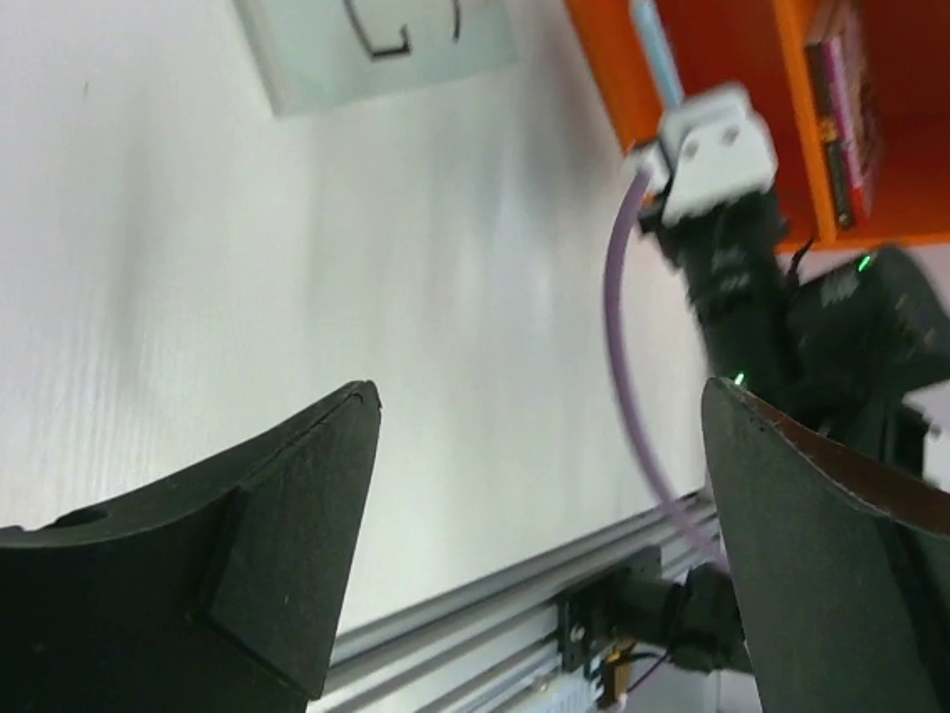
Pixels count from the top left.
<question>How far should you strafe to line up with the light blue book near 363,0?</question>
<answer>4.1 in left to line up with the light blue book near 363,0.</answer>
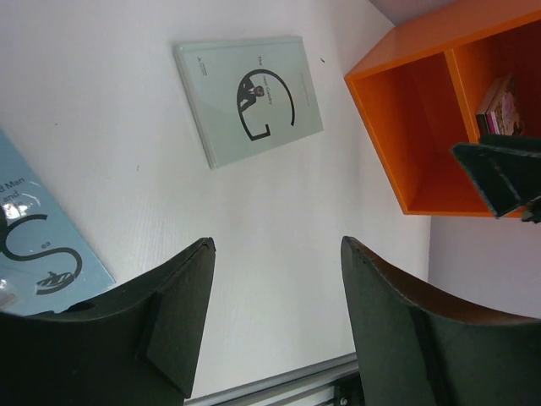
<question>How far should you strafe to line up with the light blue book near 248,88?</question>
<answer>1.5 in left to line up with the light blue book near 248,88.</answer>
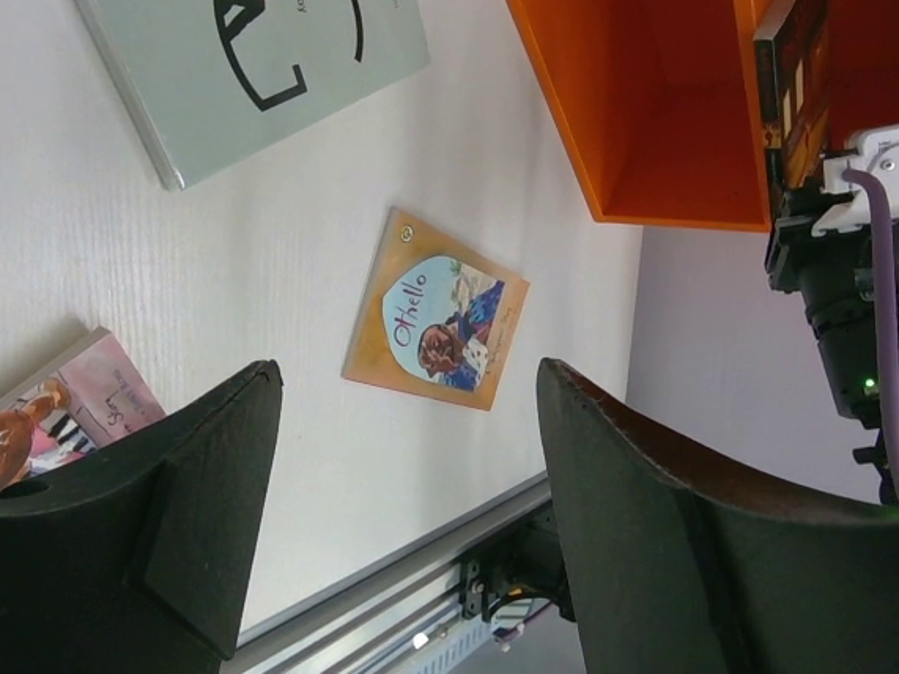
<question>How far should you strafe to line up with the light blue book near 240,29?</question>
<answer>3.6 in left to line up with the light blue book near 240,29.</answer>
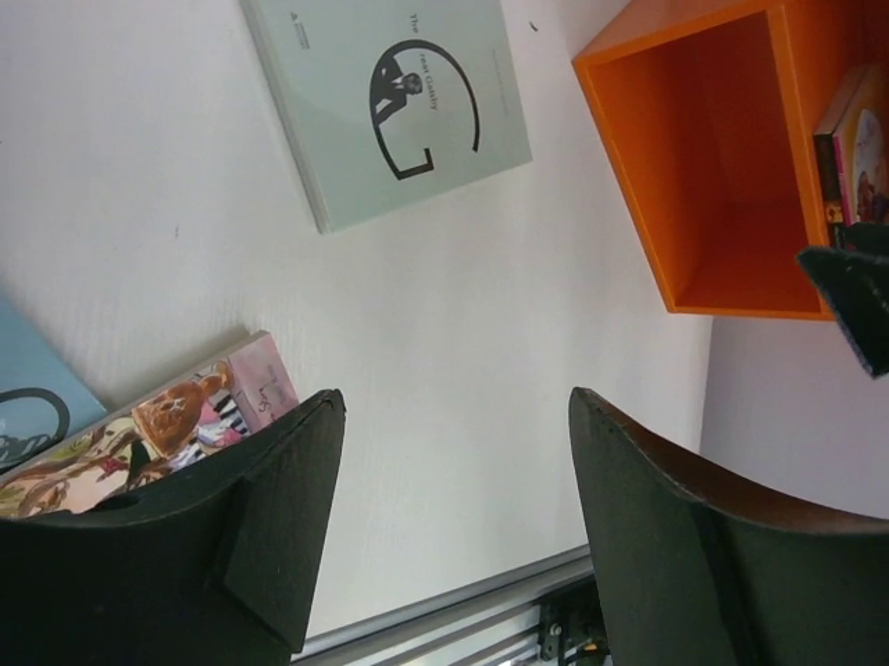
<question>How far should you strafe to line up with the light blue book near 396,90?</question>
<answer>1.7 in left to line up with the light blue book near 396,90.</answer>
